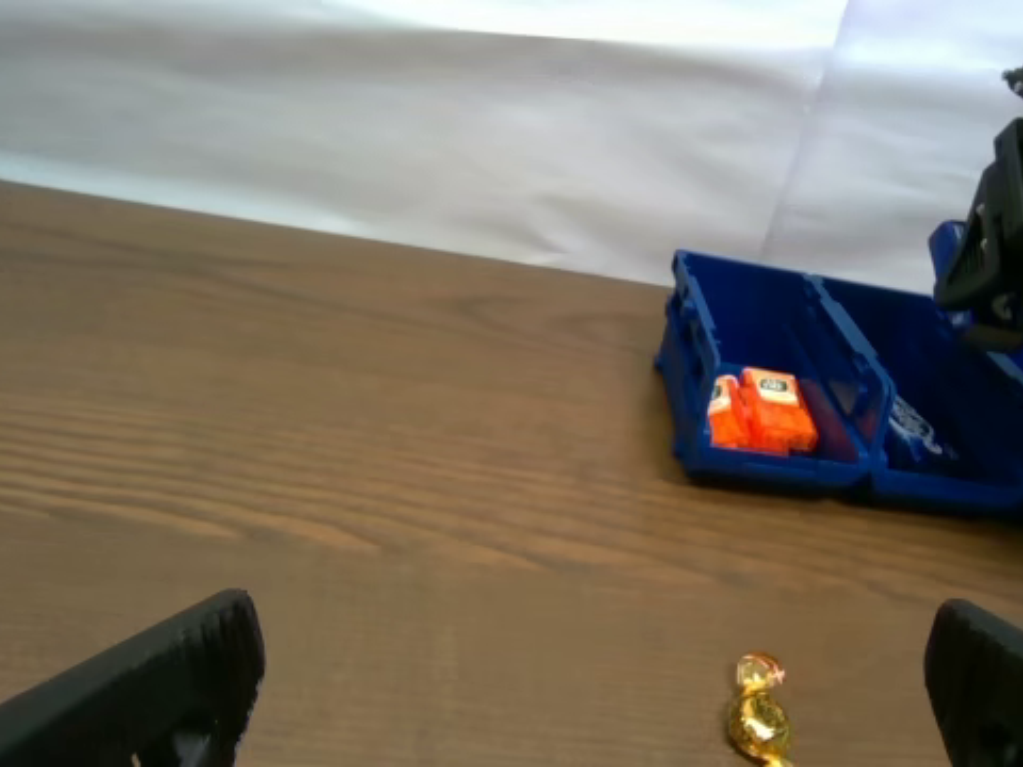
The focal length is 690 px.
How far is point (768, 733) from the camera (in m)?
0.263
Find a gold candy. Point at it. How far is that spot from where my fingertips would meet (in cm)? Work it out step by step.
Where the fingertips would meet: at (581, 641), depth ≈ 9.6 cm
Gold candy: at (759, 710), depth ≈ 27.1 cm
Ahead = object depth - fingertip depth = 27.1 - 9.6 = 17.5 cm
Right of the fingertips ≈ 7.1 cm
Down from the fingertips ≈ 9.2 cm
Straight-line distance = √(ahead² + right² + down²) = √(17.5² + 7.1² + 9.2²) = 21.0 cm
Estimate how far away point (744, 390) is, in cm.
41.6
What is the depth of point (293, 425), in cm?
38.1
